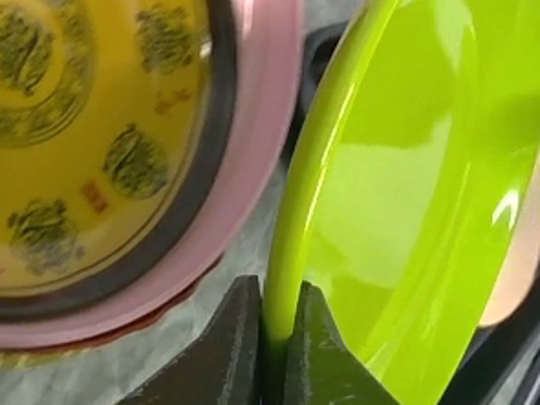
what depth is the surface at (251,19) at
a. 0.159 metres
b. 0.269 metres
b.

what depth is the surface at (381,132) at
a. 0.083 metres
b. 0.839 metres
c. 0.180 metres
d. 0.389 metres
c.

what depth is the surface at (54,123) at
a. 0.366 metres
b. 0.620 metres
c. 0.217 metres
c.

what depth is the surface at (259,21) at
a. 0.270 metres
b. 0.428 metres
a.

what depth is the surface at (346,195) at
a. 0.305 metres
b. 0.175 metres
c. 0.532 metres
b.

